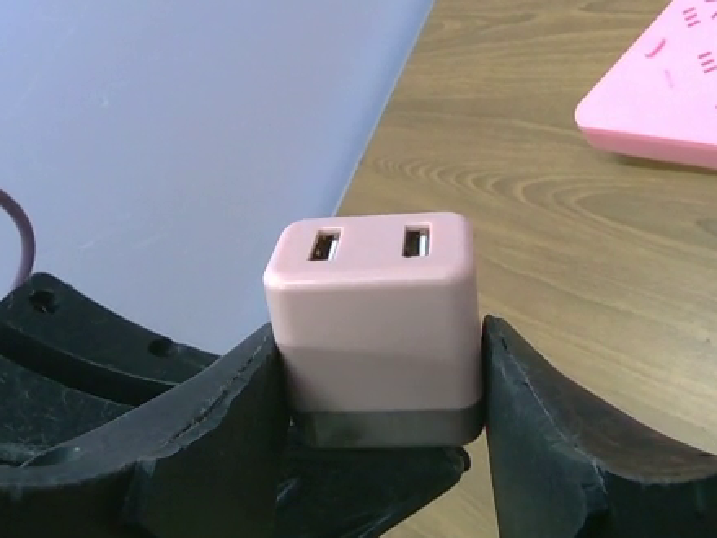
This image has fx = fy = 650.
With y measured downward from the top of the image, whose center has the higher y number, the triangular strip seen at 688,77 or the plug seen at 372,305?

the plug

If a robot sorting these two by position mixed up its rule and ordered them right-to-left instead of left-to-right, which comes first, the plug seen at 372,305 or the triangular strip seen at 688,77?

the triangular strip

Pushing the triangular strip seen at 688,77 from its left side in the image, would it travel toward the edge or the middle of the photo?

the edge

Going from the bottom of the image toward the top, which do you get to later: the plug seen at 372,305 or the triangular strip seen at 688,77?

the triangular strip

